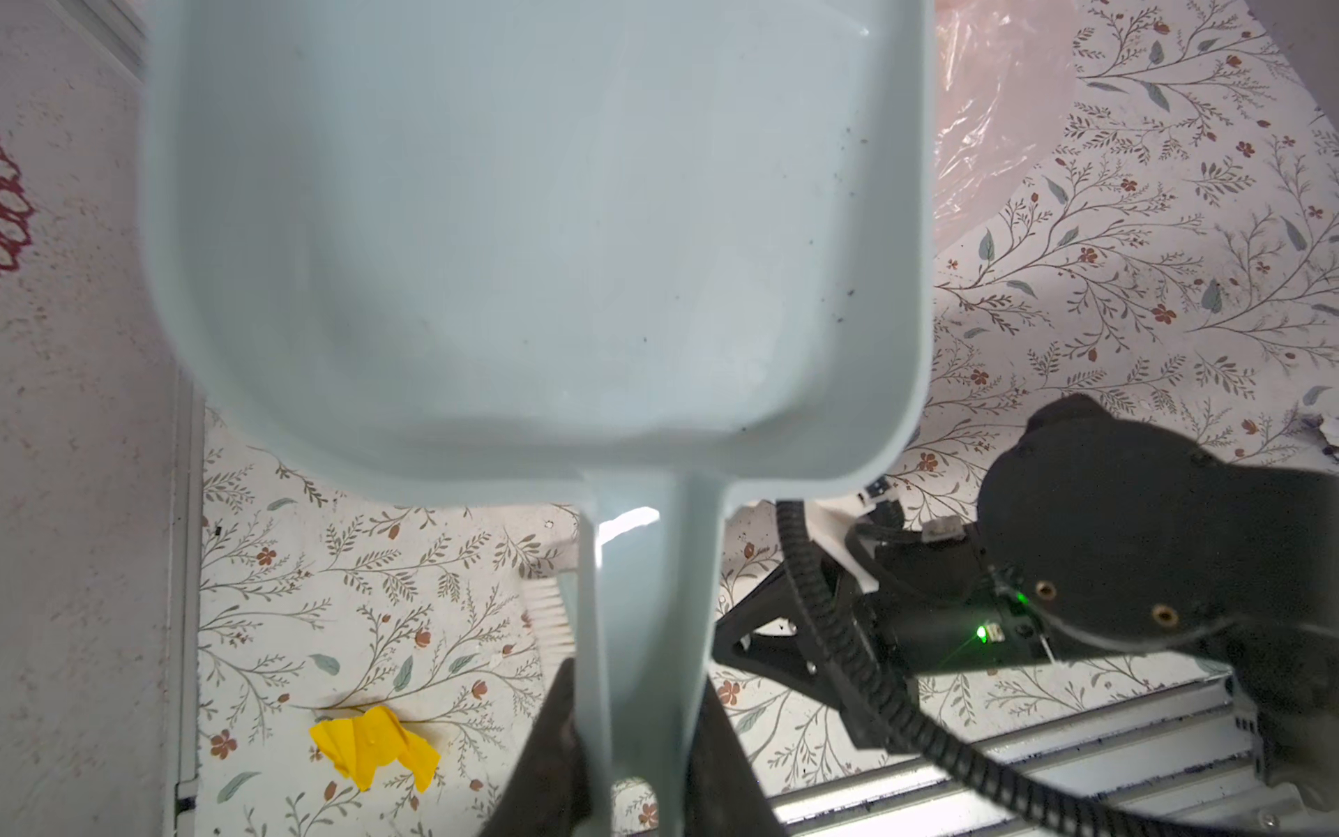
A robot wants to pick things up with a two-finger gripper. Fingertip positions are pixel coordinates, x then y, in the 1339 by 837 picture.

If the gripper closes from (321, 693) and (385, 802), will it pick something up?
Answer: Yes

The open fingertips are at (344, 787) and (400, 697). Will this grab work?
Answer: Yes

